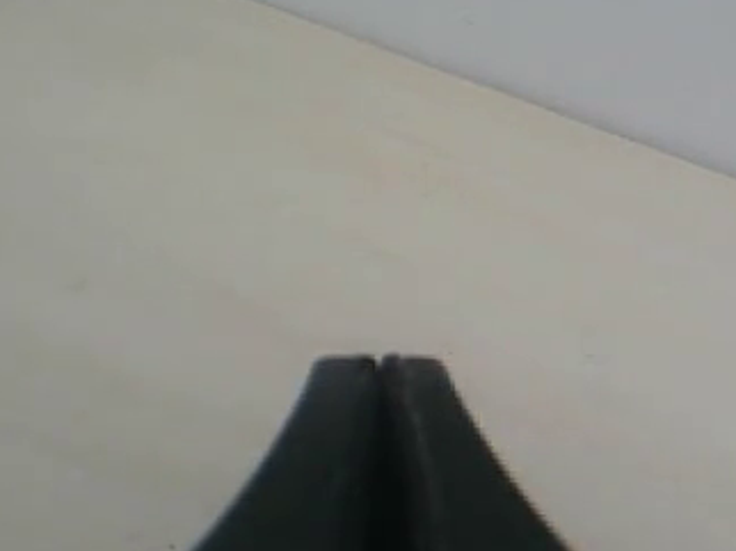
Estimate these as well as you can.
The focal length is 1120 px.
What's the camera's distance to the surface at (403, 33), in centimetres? about 70.2 cm
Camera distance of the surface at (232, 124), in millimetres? about 589 mm
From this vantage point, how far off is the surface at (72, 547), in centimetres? about 36.8 cm
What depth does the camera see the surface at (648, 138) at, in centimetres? about 70.2 cm
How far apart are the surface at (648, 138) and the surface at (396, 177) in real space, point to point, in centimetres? about 19.7 cm
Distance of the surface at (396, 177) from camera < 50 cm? no
